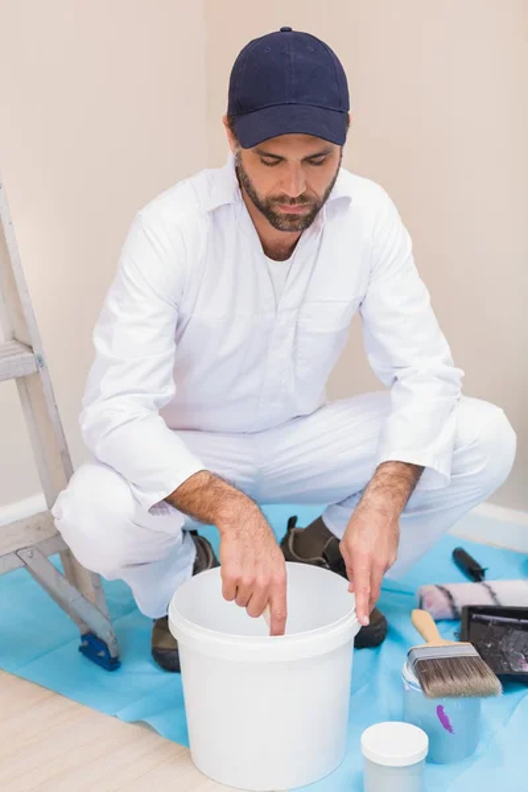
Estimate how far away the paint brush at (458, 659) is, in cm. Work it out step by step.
Edge pixels: (414, 609), (483, 698)
True size parallel to the image plane ≈ 15.5 cm
Size in pixels = √((483 - 414)² + (698 - 609)²) = 113 px
Focal length ≈ 980 px
Depth = focal length · true size / size in pixels = 980 · 15.5 / 113 = 134.4 cm
